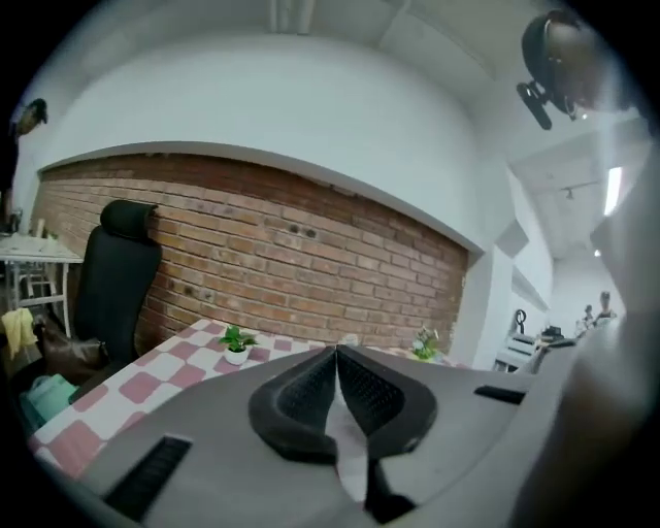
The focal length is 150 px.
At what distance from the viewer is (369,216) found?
0.720 metres

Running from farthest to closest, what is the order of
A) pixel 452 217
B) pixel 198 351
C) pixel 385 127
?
pixel 452 217, pixel 385 127, pixel 198 351

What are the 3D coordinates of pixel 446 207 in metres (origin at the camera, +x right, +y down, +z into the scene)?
(0.588, -0.307, 0.679)

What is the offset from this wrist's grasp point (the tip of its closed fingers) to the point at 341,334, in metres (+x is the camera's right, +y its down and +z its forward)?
(0.032, 0.258, 0.565)

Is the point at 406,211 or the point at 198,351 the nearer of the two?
the point at 198,351

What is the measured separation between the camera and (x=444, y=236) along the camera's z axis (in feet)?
2.802

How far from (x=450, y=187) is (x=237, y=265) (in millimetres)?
1139

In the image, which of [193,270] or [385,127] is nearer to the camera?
[193,270]

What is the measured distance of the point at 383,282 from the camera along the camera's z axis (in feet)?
2.403

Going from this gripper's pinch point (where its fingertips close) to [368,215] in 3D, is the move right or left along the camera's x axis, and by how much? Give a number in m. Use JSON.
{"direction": "right", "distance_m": 0.163}

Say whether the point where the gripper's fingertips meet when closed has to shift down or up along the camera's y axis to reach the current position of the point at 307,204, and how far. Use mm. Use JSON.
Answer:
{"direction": "up", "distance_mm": 324}

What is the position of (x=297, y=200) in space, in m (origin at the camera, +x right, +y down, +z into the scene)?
(-0.154, -0.287, 0.636)

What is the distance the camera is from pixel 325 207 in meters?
0.666

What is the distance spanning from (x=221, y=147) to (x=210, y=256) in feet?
1.461

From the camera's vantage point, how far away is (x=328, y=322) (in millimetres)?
662

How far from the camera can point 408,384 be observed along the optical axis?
0.177 ft

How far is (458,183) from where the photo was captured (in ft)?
2.358

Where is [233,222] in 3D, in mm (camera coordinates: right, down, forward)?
(-414, -185, 570)

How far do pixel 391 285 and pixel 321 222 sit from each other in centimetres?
45.3

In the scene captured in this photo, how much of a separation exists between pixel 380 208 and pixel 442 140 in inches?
27.08

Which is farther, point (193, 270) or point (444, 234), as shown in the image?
point (444, 234)

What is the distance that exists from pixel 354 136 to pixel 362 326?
85.8 cm

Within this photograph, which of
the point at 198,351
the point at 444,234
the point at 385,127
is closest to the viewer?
the point at 198,351

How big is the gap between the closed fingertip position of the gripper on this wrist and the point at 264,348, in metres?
0.495

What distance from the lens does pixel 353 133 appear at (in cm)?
54.9

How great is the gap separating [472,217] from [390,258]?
64.3cm

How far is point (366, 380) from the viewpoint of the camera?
7.4cm
